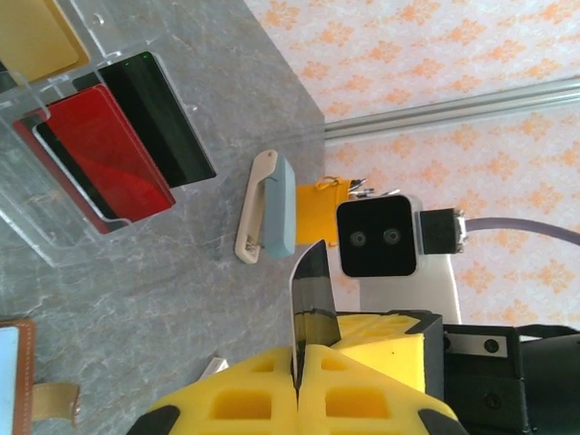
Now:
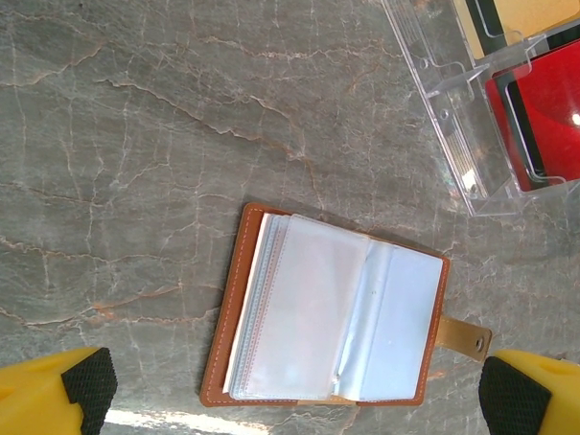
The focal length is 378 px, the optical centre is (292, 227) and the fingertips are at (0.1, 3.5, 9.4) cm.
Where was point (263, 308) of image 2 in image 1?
out of view
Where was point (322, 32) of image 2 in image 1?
out of view
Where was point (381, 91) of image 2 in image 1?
out of view
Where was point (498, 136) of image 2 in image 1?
[54, 181]
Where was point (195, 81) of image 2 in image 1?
out of view
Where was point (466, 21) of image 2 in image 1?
out of view
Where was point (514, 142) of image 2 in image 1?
[72, 187]
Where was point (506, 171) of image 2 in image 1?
[76, 216]
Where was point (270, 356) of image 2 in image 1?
out of view
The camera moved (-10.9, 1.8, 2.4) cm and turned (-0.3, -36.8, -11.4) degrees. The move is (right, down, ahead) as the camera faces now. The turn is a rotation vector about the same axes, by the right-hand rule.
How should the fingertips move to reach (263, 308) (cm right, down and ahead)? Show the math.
Match in image 1: out of view, so can't triangulate
Depth ≈ 19.2 cm
Right of the camera = (x - centre x) * depth / focal length = (263 - 292) * 19.2 / 378 = -1.5 cm
Down from the camera = (y - centre y) * depth / focal length = (308 - 227) * 19.2 / 378 = 4.1 cm
From the fingertips = (right, down, depth) - fingertips = (-1.5, 4.1, 19.2) - (0.1, 3.5, 9.4) = (-1.6, 0.6, 9.8) cm
Would closing now pinch that exact spot? no
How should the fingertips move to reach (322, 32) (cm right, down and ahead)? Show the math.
Match in image 1: out of view, so can't triangulate
Depth ≈ 20.9 cm
Right of the camera = (x - centre x) * depth / focal length = (322 - 292) * 20.9 / 378 = 1.7 cm
Down from the camera = (y - centre y) * depth / focal length = (32 - 227) * 20.9 / 378 = -10.8 cm
From the fingertips = (right, down, depth) - fingertips = (1.7, -10.8, 20.9) - (0.1, 3.5, 9.4) = (1.6, -14.3, 11.5) cm
Would closing now pinch that exact spot? no
